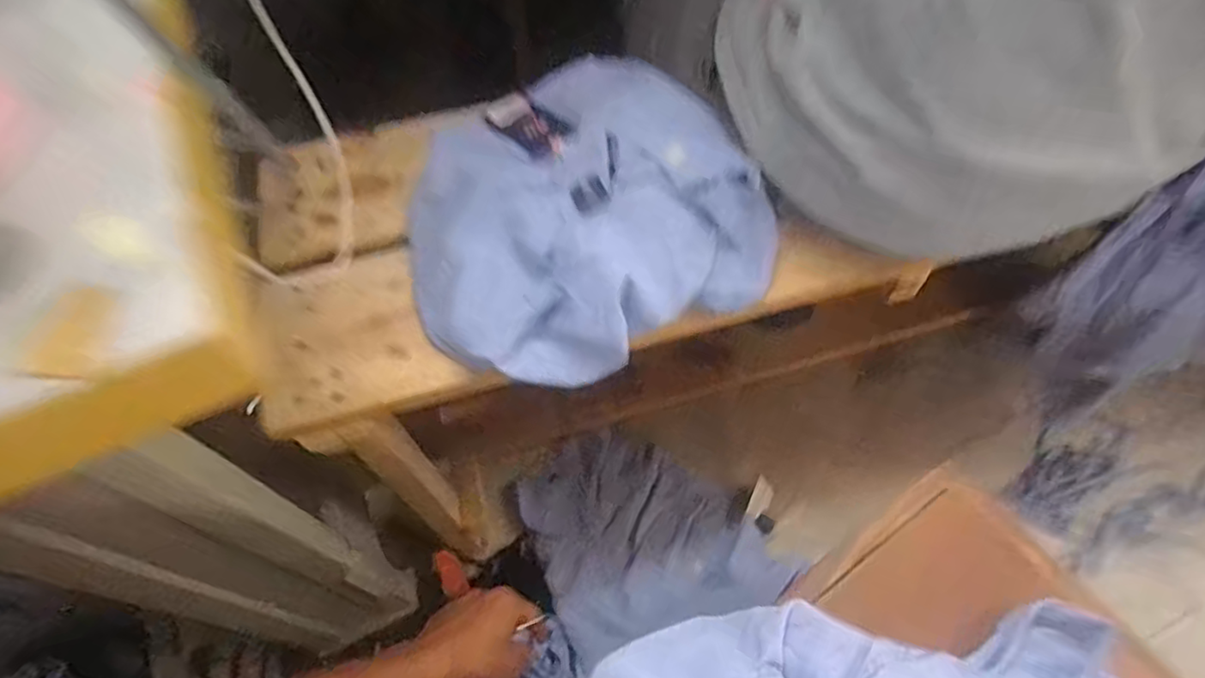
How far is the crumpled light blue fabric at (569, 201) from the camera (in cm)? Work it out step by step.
Opposite edges: (424, 332), (757, 168)
Real size ≈ 30.5 cm
Size in pixels = √((757 − 424)² + (332 − 168)²) = 371 px
Focal length ≈ 650 px
Depth = focal length × real size / size in pixels = 650 × 30.5 / 371 = 53.4 cm
